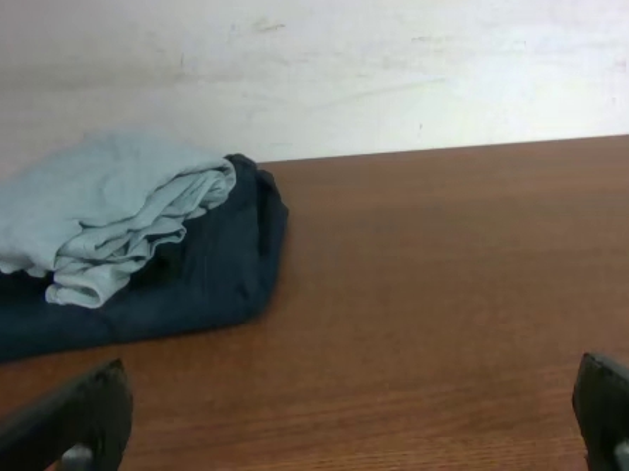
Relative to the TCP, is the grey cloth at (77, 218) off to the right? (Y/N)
N
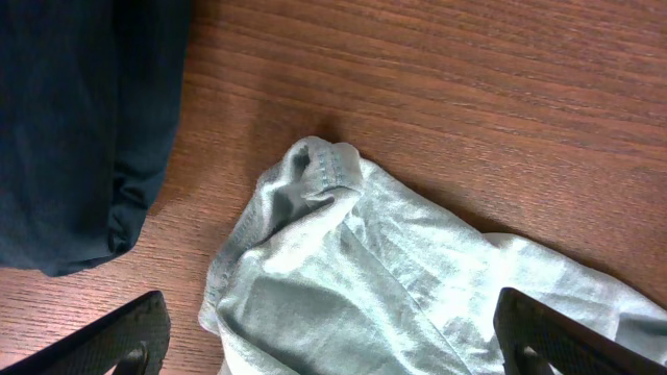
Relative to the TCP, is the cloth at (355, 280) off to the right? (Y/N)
Y
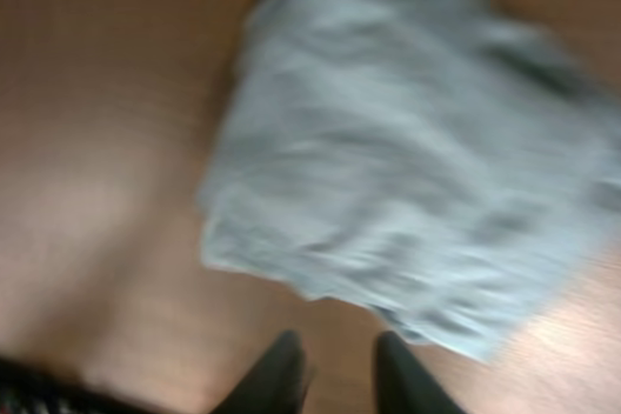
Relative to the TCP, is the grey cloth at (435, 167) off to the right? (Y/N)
Y
